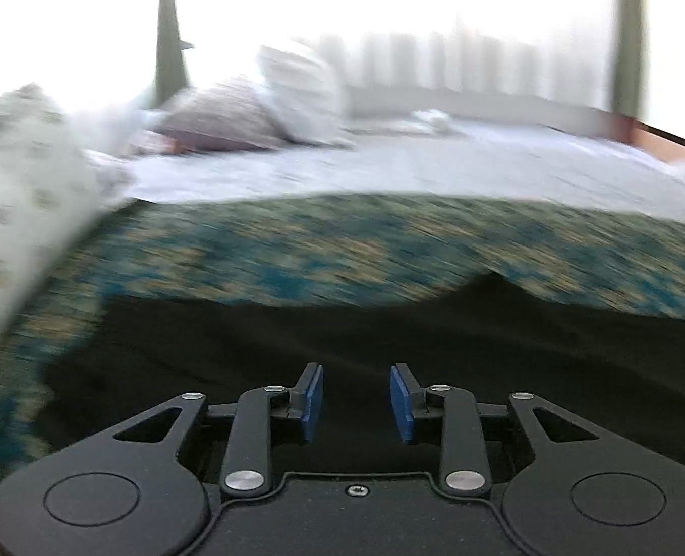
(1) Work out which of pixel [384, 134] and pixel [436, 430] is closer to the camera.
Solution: Pixel [436, 430]
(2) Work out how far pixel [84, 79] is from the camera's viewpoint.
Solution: 108.1 cm
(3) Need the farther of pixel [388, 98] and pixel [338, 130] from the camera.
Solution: Pixel [388, 98]
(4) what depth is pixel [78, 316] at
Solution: 35.2 cm
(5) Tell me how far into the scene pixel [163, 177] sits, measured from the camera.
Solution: 85.8 cm
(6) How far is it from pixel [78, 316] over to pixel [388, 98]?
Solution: 150.7 cm
